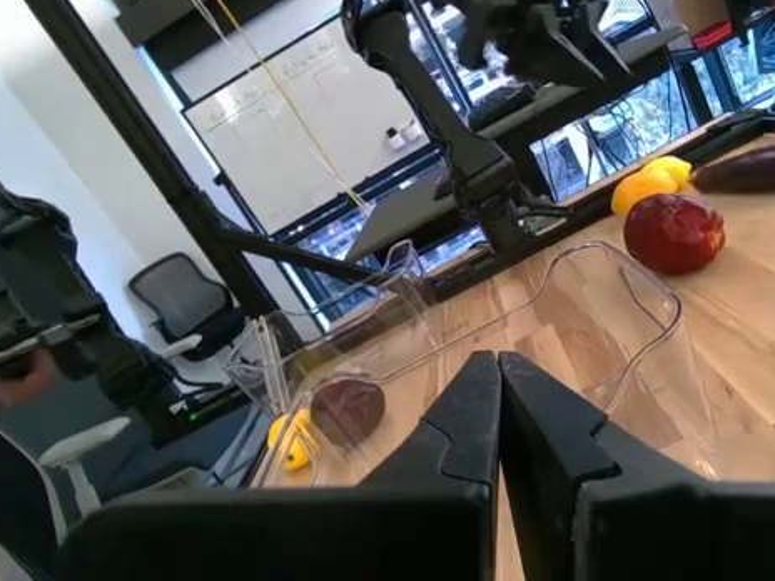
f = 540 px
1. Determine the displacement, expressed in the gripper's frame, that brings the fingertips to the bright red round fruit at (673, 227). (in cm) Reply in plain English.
In gripper coordinates, the offset from the fingertips to the bright red round fruit at (673, 227) is 18.8 cm right, 6.9 cm down and 38.1 cm forward.
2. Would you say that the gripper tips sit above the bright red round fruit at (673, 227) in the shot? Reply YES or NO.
NO.
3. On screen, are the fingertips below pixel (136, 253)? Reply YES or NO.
YES.
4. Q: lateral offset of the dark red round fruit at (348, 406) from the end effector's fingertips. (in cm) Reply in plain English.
Lining my fingers up with the dark red round fruit at (348, 406) takes a sideways move of 11.3 cm left.
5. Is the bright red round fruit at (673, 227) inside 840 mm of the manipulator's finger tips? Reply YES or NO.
YES
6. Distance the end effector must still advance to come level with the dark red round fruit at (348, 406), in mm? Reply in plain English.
Measured along the approach axis, the fingertips are short of the dark red round fruit at (348, 406) by 352 mm.
